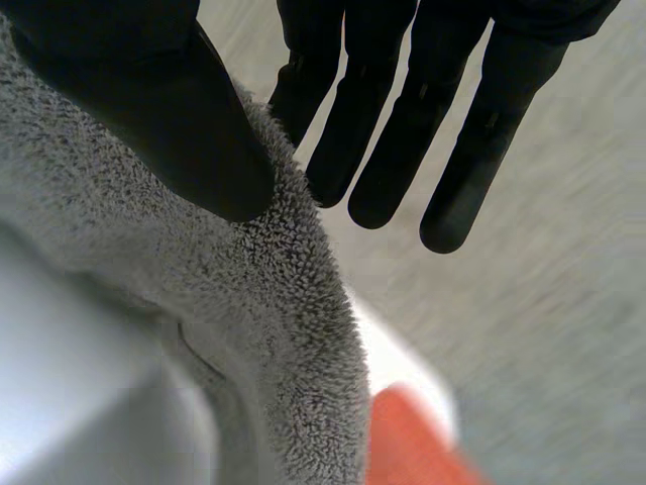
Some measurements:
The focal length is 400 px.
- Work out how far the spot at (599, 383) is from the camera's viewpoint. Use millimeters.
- approx. 583 mm
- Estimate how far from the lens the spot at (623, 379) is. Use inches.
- approx. 22.5 in
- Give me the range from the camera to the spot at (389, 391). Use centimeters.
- approx. 41.5 cm
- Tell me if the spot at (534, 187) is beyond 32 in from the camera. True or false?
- false
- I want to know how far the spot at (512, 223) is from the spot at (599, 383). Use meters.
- approx. 0.272 m
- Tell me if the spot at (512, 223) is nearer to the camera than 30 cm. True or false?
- false
